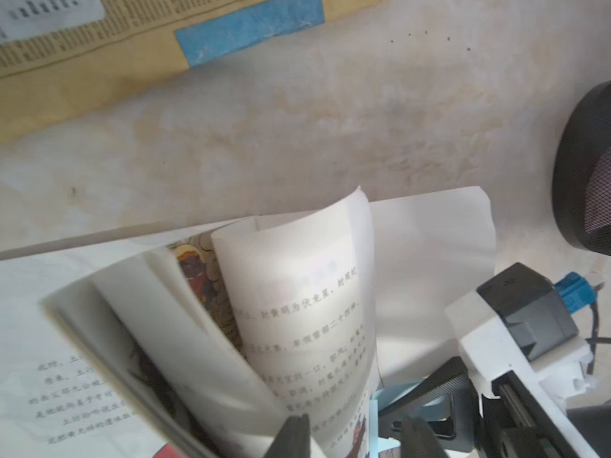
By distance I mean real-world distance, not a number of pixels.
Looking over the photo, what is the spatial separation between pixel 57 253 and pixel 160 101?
9.7 centimetres

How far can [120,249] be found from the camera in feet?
0.630

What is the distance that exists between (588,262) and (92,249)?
0.527 metres

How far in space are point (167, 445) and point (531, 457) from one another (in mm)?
224

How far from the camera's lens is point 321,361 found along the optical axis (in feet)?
0.493

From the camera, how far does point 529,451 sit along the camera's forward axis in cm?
12.7

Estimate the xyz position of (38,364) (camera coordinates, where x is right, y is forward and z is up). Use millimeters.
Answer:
(-150, 187, -73)

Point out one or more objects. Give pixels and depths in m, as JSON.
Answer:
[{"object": "yellow booklet", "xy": [48, 88], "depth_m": 0.165}, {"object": "light-blue sticky note", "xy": [391, 394], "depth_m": 0.204}, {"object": "curled page", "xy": [303, 306], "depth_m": 0.143}]

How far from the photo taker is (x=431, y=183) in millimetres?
256

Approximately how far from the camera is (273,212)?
0.711ft

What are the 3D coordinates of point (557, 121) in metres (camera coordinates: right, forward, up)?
(0.272, 0.297, 0.108)

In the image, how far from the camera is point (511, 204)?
0.292m

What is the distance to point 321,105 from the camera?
217 mm

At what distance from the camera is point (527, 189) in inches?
11.69

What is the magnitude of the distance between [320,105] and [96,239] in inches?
6.25

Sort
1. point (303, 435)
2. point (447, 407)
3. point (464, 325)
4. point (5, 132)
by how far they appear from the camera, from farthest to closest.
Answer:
point (447, 407) > point (5, 132) > point (464, 325) > point (303, 435)

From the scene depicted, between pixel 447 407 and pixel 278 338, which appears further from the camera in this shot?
pixel 447 407

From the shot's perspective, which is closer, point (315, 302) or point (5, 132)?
point (315, 302)
